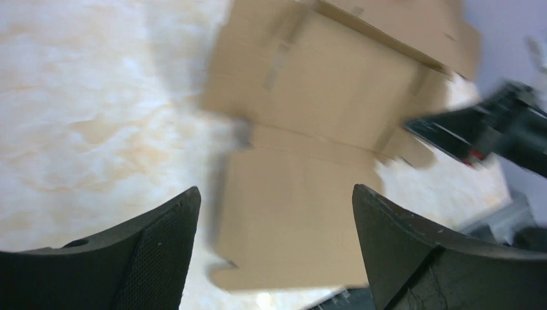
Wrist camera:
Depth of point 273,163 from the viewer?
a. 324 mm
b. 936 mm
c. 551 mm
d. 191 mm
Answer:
a.
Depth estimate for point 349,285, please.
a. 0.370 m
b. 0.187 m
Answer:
a.
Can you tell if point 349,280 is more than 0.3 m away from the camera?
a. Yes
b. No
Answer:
a.
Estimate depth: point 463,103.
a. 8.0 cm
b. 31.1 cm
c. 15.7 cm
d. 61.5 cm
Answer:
d.
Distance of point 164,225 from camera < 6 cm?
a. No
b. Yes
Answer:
a.
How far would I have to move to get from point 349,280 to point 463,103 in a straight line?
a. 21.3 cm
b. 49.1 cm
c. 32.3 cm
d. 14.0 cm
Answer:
b.
